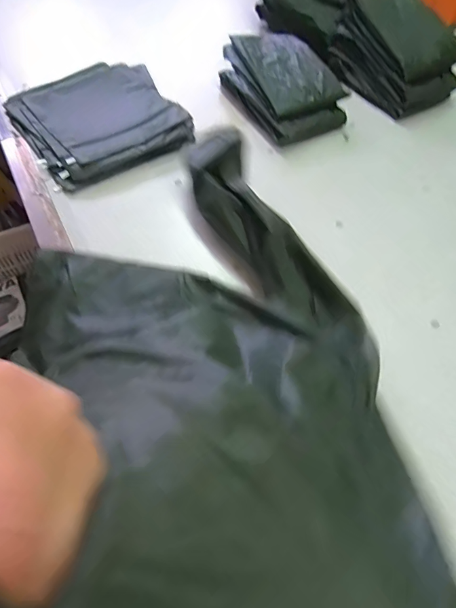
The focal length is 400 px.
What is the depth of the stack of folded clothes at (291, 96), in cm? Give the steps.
Endpoints: (233, 35), (323, 134)
Actual span ≈ 31.5 cm
Span in the image = sqrt((323 - 233)^2 + (134 - 35)^2) = 134 px
Distance from the camera = focal length * actual span / span in the image = 400 * 31.5 / 134 = 94.0 cm
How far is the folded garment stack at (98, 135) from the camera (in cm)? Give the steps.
Endpoints: (35, 155), (171, 100)
Actual span ≈ 32.9 cm
Span in the image = sqrt((171 - 35)^2 + (155 - 100)^2) = 147 px
Distance from the camera = focal length * actual span / span in the image = 400 * 32.9 / 147 = 89.5 cm
